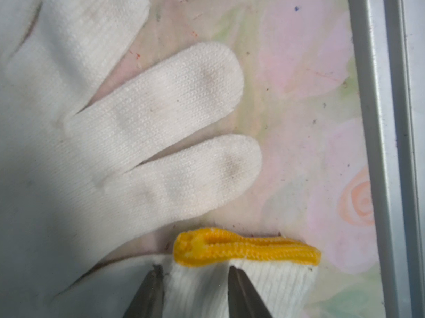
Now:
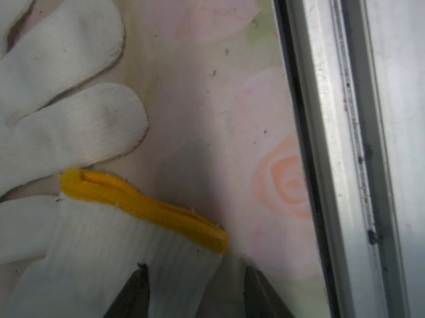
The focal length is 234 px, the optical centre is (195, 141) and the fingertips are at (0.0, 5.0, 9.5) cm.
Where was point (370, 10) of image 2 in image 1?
[411, 82]
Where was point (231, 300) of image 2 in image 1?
[319, 302]
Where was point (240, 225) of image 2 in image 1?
[328, 240]
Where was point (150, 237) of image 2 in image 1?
[274, 272]
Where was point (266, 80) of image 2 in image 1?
[351, 127]
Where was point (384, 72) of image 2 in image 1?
[416, 121]
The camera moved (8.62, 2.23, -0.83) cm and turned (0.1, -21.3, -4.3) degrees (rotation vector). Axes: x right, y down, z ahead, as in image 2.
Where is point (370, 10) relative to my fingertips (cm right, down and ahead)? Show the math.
In image 1: (411, 82)
Lens distortion: small
Without the rotation = (411, 82) rotated by (-0.1, 21.3, 4.3) degrees = (683, 75)
Shift in x = 683 - 370 = 313 px
Pixels from centre = 683 - 195 = 488 px
Depth = (focal length * move right - pixels from centre * move ahead) / shift = (234 * 8.62 - 488 * (-0.83)) / 313 = (2017.08 - (-405.04)) / 313 = 2422.12 / 313 = 7.7 cm
Right of the camera ≈ 5.8 cm
Down from the camera ≈ -4.1 cm
Offset = (right, down, depth) - fingertips = (5.8, -4.1, 7.7) - (0.0, 5.0, 9.5) = (5.8, -9.1, -1.8) cm
Between the fingers? no
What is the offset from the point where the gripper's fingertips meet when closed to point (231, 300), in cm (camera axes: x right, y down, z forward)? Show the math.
In image 1: (319, 302)
Lens distortion: small
Without the rotation = (319, 302) rotated by (-0.1, 21.3, 4.3) degrees = (447, 373)
Shift in x = 447 - 231 = 216 px
Pixels from centre = 447 - 195 = 252 px
Depth = (focal length * move right - pixels from centre * move ahead) / shift = (234 * 8.62 - 252 * (-0.83)) / 216 = (2017.08 - (-209.16)) / 216 = 2226.24 / 216 = 10.3 cm
Right of the camera ≈ 1.6 cm
Down from the camera ≈ 6.6 cm
Offset = (right, down, depth) - fingertips = (1.6, 6.6, 10.3) - (0.0, 5.0, 9.5) = (1.6, 1.6, 0.8) cm
Between the fingers? maybe
